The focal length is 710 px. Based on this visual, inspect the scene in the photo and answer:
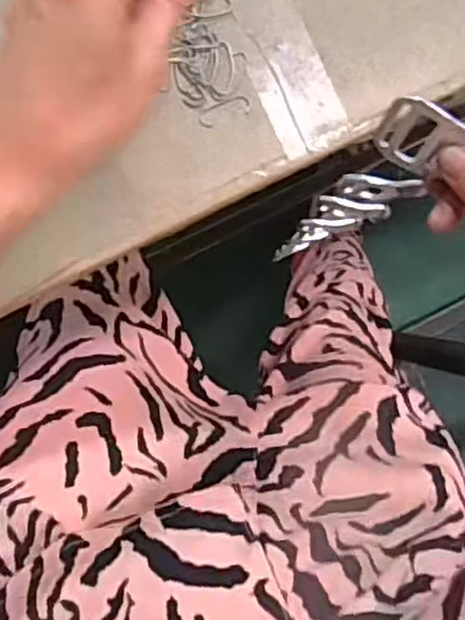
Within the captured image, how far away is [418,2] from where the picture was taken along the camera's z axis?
42.2 centimetres

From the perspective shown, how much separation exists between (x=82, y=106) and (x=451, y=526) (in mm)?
360

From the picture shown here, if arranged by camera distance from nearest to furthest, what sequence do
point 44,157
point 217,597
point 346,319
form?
1. point 44,157
2. point 217,597
3. point 346,319

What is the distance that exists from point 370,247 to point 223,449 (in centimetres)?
63.0

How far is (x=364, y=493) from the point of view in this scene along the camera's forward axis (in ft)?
1.647

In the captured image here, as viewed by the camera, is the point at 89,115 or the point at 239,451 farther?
the point at 239,451

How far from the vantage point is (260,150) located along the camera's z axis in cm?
41.3

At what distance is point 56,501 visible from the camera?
468 mm

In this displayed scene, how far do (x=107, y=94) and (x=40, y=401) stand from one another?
322 millimetres

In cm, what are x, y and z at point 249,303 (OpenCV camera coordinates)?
(2.8, -1.3, 116.1)

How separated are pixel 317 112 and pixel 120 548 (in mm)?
265

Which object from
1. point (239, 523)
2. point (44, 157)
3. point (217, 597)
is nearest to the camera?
point (44, 157)

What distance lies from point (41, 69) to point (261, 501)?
0.297m

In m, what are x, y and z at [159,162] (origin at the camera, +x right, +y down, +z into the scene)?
(-0.043, -0.086, 0.406)

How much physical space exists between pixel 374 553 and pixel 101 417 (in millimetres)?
204

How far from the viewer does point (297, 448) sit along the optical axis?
537 mm

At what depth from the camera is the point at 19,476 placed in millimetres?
480

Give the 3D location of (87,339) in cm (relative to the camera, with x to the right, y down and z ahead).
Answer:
(-11.6, 2.2, 57.9)

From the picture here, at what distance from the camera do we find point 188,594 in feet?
1.184

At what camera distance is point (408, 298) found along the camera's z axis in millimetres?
1056

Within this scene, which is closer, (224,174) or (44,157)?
(44,157)

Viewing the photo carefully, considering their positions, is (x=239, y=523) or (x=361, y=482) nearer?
(x=239, y=523)

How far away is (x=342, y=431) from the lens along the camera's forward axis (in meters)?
0.568
